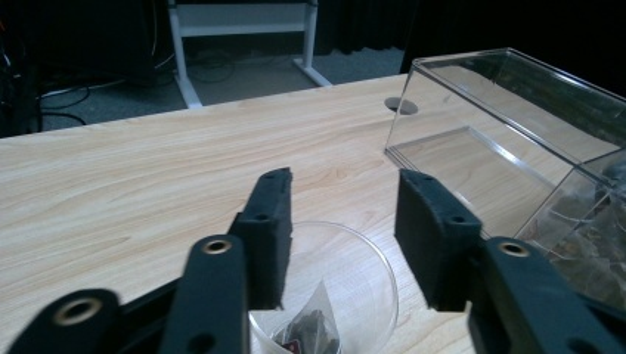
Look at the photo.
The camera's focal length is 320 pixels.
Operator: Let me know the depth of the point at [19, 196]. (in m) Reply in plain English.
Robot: It's about 0.27m away.
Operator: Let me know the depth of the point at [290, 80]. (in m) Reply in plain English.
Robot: It's about 1.85m away.
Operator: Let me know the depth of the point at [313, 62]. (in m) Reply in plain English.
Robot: It's about 2.11m away.
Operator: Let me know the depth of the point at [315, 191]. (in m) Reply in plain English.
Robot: It's about 0.32m away.
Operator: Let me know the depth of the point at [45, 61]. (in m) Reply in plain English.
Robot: It's about 1.50m away.
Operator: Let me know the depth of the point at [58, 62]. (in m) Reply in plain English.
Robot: It's about 1.48m away.
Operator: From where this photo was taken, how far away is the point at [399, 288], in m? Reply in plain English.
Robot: Approximately 0.25m.
